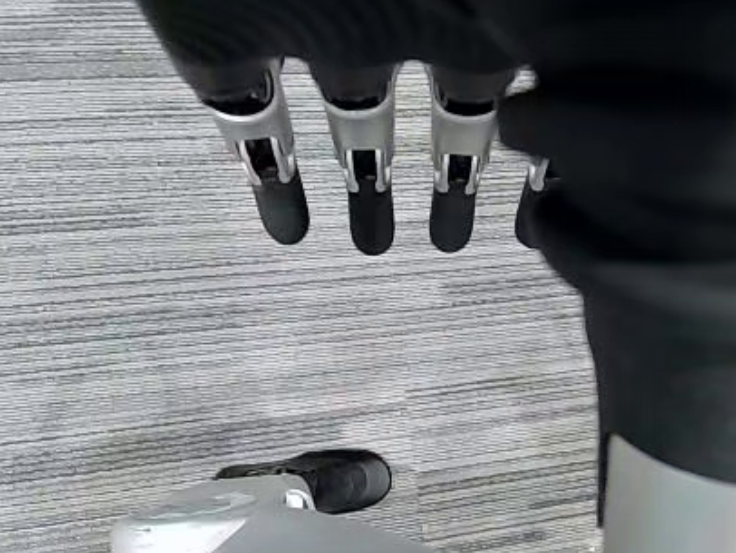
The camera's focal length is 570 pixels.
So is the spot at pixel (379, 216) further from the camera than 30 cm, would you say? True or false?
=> False
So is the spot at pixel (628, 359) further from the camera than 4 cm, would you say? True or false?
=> True
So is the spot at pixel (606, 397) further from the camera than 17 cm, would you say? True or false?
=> False
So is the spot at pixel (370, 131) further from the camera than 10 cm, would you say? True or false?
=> True
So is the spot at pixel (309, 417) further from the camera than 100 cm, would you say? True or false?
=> False
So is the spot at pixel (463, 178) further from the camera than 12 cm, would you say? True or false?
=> True
